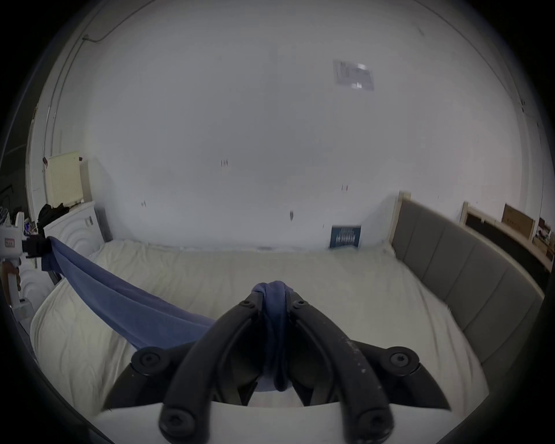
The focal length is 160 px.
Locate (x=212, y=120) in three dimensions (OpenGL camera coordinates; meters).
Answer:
(-0.331, 0.517, -0.691)

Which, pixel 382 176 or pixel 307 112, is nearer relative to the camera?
pixel 307 112

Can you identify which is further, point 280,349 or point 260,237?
point 260,237

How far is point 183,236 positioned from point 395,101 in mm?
1497

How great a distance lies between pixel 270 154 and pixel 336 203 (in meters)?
0.417

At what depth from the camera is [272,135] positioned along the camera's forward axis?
2.348ft

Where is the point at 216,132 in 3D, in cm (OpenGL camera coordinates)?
(-30.7, 45.6, -71.2)

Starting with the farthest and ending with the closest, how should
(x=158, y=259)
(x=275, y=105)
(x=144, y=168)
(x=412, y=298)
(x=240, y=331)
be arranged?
(x=144, y=168) → (x=158, y=259) → (x=275, y=105) → (x=412, y=298) → (x=240, y=331)

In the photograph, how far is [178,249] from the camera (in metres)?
0.850

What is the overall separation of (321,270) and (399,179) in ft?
2.210

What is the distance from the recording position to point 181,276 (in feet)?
2.046

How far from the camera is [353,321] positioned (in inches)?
16.01

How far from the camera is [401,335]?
0.307 m

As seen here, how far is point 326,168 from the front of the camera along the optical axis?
760mm

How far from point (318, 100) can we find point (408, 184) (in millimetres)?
683

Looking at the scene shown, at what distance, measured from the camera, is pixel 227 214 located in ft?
2.825

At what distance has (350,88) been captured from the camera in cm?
59.5

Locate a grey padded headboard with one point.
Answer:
(463, 270)
